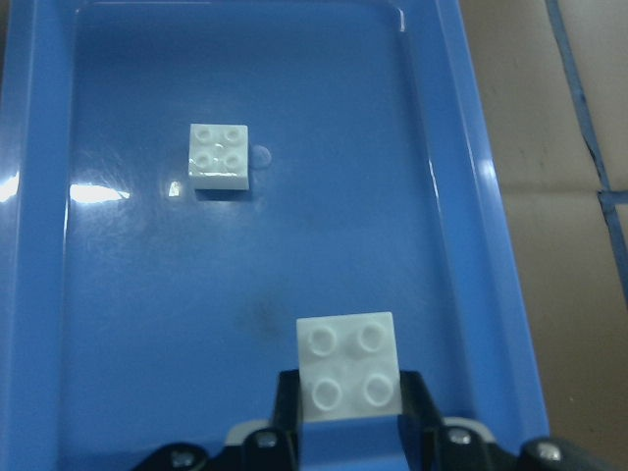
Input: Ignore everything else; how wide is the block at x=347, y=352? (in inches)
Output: Approximately 1.3 in
